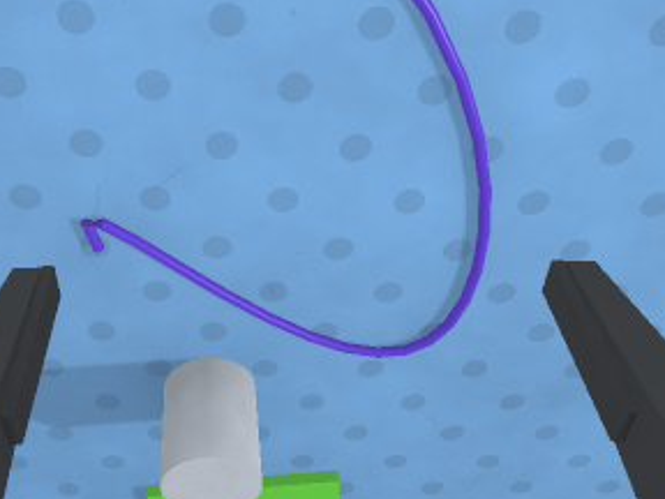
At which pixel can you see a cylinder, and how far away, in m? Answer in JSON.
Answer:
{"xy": [211, 437], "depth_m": 0.296}

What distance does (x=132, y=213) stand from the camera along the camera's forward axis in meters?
0.27

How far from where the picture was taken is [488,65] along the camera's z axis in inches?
9.82

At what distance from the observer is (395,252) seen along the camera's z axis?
299 millimetres

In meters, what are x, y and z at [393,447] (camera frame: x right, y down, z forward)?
(0.027, 0.095, 0.385)

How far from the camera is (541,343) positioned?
0.35m

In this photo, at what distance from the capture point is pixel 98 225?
0.27 metres

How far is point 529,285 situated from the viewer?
1.053 ft

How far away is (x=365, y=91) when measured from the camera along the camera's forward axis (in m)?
0.25

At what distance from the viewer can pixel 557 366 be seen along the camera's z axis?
358 mm
